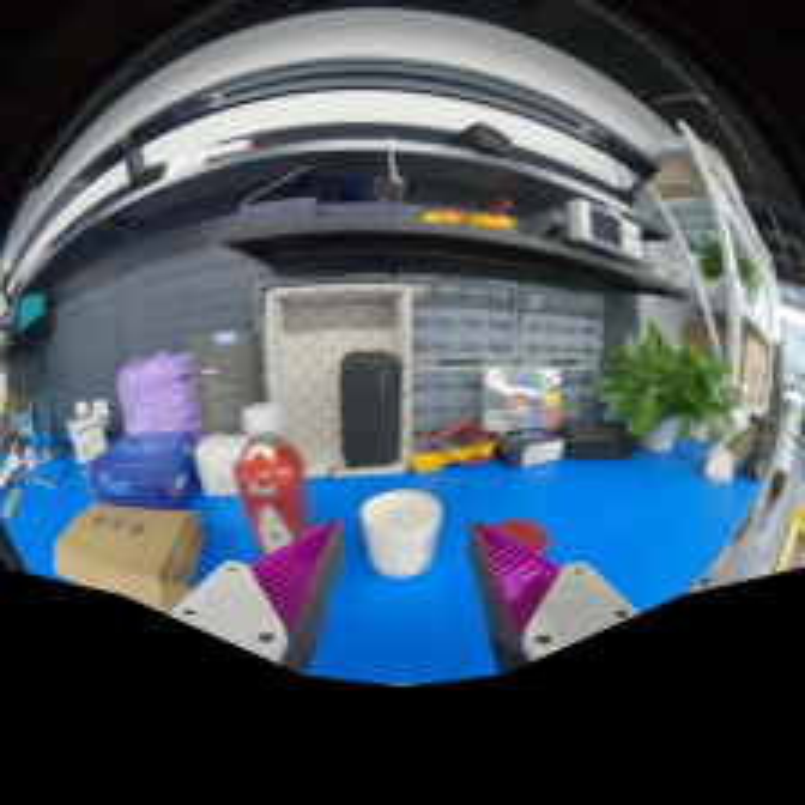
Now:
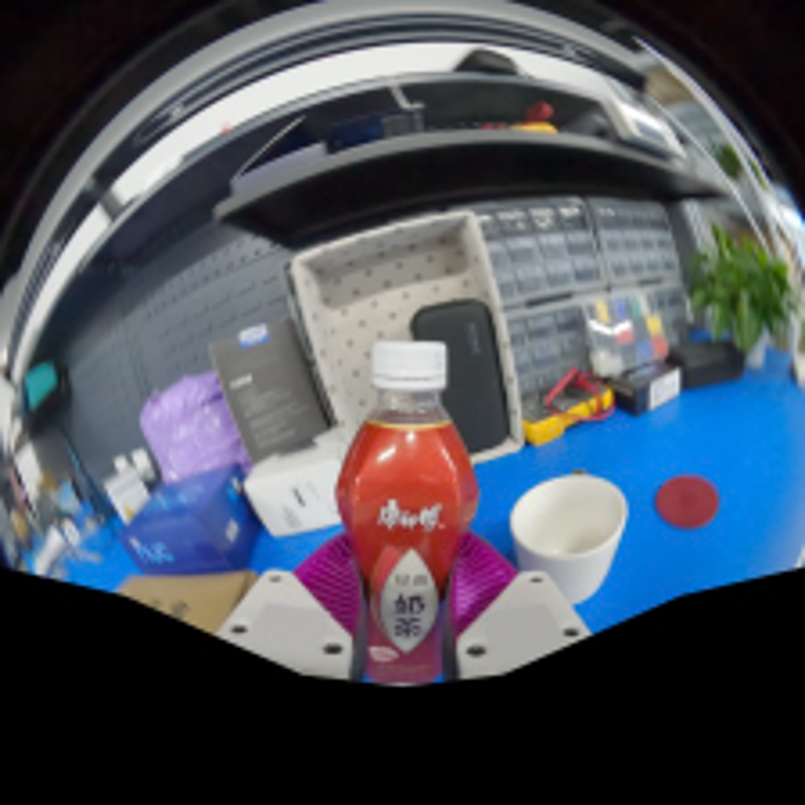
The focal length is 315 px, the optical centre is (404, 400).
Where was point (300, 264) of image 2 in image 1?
[271, 297]
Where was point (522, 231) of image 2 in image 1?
[454, 303]
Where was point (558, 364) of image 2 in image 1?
[455, 414]
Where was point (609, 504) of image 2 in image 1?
[427, 511]
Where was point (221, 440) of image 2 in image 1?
[181, 410]
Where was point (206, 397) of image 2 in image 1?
[178, 375]
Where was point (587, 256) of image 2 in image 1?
[505, 333]
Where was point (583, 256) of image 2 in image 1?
[502, 333]
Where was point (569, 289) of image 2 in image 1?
[480, 357]
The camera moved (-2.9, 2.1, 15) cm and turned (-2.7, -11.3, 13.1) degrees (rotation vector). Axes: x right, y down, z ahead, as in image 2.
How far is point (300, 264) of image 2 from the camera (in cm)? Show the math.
In image 1: (271, 297)
Lens distortion: too large to triangulate
Depth ≈ 36.3 cm
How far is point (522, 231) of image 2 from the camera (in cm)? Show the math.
In image 1: (454, 303)
Lens distortion: too large to triangulate
Depth ≈ 44.7 cm
